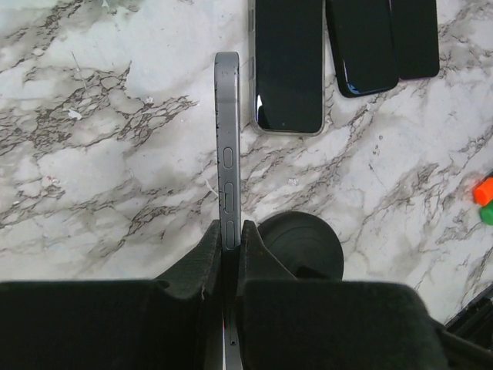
How far from the camera would you say the grey phone near (228, 146) is? -> 3.9 inches
Need the grey phone near (228, 146)'s length. -> 2.7 inches
